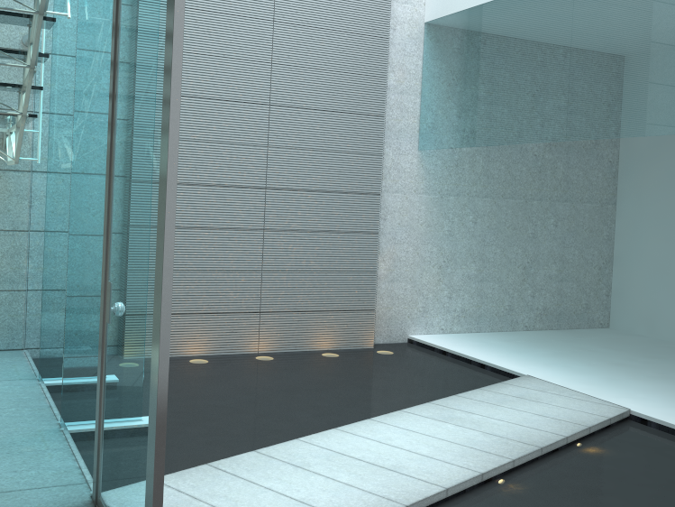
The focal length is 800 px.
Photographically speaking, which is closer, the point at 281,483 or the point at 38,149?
the point at 281,483

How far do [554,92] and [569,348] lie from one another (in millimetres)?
2322

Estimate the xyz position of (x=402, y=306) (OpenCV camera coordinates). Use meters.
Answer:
(0.55, 0.44, 6.79)

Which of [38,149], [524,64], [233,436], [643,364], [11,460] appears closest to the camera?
[11,460]

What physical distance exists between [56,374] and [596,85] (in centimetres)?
354

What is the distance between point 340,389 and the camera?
16.6 feet

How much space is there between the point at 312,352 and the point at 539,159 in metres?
2.85

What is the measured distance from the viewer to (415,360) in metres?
6.08

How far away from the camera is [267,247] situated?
599 centimetres

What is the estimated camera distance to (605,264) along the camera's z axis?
7781mm

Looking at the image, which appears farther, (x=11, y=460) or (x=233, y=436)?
(x=233, y=436)

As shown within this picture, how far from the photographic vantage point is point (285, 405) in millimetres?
4590

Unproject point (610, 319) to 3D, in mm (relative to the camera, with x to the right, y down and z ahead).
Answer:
(2663, 643, 7856)

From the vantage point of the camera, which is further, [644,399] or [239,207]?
[239,207]

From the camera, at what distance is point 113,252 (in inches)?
107

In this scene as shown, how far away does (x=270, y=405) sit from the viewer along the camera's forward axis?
458 centimetres

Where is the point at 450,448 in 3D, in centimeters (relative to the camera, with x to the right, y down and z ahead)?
(52, 90, 375)

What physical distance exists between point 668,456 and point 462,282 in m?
3.17

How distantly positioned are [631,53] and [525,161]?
103 inches

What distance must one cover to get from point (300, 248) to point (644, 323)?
11.4ft

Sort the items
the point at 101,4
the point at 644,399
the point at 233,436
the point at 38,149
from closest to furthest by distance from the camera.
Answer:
1. the point at 101,4
2. the point at 233,436
3. the point at 38,149
4. the point at 644,399

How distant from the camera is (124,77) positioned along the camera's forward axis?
8.60 ft

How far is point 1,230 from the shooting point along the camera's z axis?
5.32 meters
